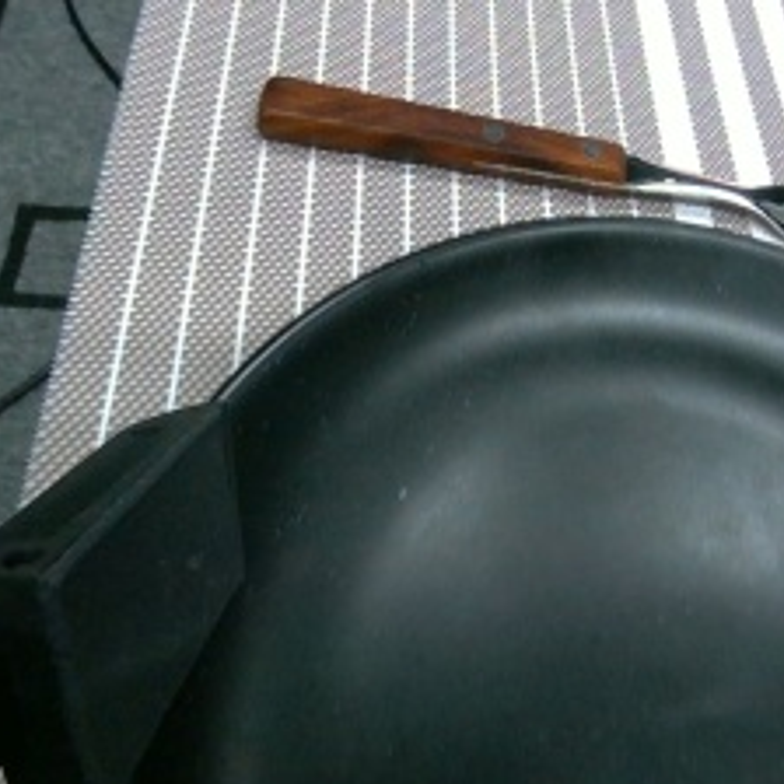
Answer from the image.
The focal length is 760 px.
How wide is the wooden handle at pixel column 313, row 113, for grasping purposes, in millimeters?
The width of the wooden handle at pixel column 313, row 113 is 15 mm.
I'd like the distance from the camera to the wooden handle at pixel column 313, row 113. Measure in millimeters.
Relative to the camera, the wooden handle at pixel column 313, row 113 sits at a depth of 199 mm.
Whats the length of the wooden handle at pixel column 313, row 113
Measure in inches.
The longest measurement of the wooden handle at pixel column 313, row 113 is around 3.9 in.
